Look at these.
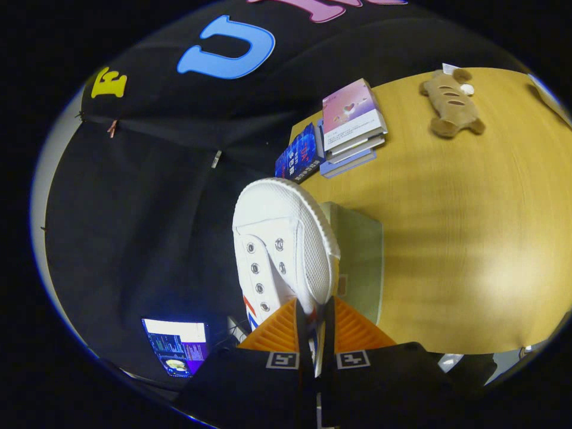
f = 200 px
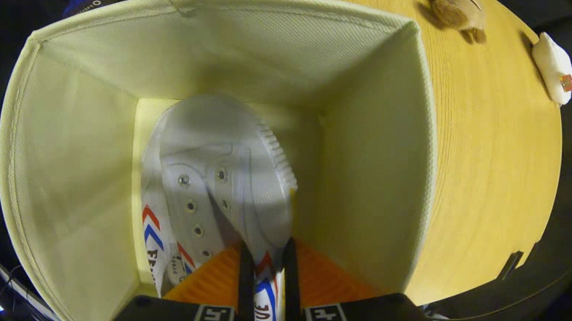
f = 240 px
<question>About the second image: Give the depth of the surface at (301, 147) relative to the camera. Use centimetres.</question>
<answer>From the lens, the surface at (301, 147) is about 24 cm away.</answer>
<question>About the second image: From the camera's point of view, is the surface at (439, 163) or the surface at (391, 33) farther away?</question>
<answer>Of the surface at (391, 33) and the surface at (439, 163), the one sitting further away is the surface at (439, 163).</answer>
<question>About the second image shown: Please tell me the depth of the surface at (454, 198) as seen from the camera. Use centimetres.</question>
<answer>From the lens, the surface at (454, 198) is about 27 cm away.</answer>
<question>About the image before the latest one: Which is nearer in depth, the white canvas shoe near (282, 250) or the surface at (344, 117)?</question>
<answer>Of the white canvas shoe near (282, 250) and the surface at (344, 117), nearest the camera position is the white canvas shoe near (282, 250).</answer>
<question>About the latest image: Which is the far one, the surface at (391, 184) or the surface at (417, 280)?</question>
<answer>Comparing the surface at (391, 184) with the surface at (417, 280), the object at greater depth is the surface at (417, 280).</answer>
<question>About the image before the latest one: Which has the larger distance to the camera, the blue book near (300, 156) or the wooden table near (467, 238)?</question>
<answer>From the camera's viewpoint, the farther of the blue book near (300, 156) and the wooden table near (467, 238) is the blue book.</answer>
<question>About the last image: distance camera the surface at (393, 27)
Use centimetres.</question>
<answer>The picture puts the surface at (393, 27) at a depth of 8 cm.</answer>
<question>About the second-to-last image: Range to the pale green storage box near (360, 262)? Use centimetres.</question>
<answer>In camera coordinates, the pale green storage box near (360, 262) has a depth of 29 cm.</answer>
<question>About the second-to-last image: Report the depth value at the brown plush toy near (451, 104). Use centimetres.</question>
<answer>From the look of it, the brown plush toy near (451, 104) is 21 cm from the camera.</answer>
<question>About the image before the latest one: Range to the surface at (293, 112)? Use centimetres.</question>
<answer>The surface at (293, 112) lies at roughly 81 cm from the camera.</answer>
